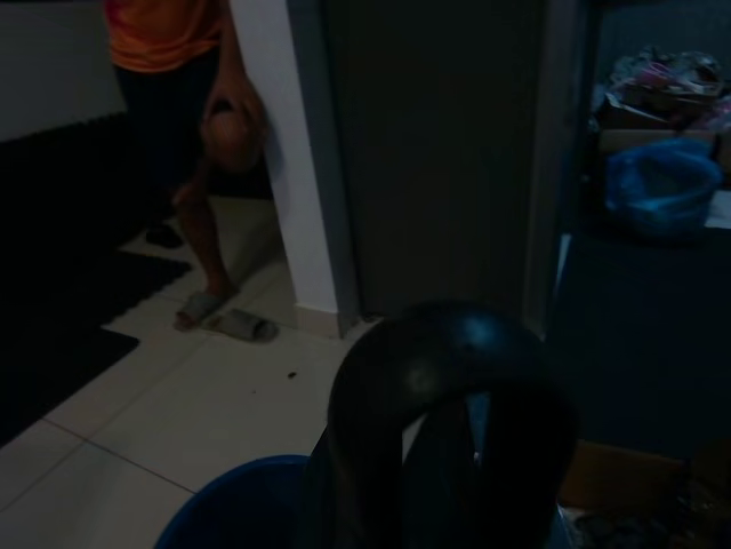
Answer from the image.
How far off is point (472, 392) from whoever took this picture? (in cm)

6.8 centimeters

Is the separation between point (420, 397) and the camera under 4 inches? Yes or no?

yes

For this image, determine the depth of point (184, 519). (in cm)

59.6 centimeters

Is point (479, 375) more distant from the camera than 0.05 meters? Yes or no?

yes

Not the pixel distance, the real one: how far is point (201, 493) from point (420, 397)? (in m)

0.669 meters

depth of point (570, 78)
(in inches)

34.1 inches

